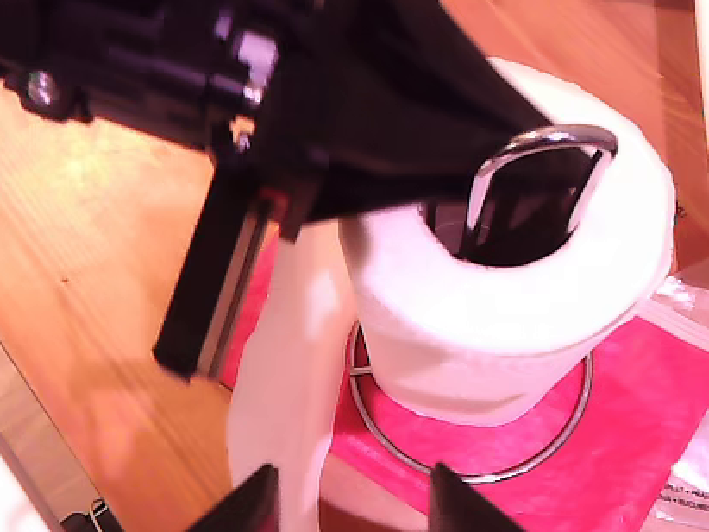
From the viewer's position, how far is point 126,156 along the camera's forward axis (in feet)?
1.602

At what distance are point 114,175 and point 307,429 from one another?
0.651 feet

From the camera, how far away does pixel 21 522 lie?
0.420 m

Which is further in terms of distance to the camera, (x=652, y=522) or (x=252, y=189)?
(x=652, y=522)

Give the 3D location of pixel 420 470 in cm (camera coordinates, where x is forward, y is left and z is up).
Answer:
(42.2, -3.6, -11.2)

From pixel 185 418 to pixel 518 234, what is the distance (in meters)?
0.266

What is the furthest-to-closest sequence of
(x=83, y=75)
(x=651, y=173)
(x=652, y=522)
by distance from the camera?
1. (x=652, y=522)
2. (x=651, y=173)
3. (x=83, y=75)

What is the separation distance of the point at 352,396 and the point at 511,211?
0.758 ft

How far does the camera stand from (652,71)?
488 mm

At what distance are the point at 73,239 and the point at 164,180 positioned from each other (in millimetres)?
65

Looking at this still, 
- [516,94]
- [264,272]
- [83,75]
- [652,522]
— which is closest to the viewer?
[83,75]

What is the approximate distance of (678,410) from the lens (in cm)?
42.5

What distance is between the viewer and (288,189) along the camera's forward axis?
0.189m

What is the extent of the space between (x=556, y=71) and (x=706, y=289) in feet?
0.522

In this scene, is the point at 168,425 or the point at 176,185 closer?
the point at 168,425

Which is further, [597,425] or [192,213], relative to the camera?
[192,213]

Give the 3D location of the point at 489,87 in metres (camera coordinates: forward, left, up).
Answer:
(0.209, -0.035, 0.046)

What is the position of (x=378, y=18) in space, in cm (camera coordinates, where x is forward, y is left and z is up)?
(19.8, -0.6, 6.1)

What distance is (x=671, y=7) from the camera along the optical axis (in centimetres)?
50.0

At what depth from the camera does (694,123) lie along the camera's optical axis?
1.562 ft

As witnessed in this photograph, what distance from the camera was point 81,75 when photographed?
18.3 cm

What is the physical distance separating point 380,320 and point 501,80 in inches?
3.28

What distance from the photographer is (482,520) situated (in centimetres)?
10.5
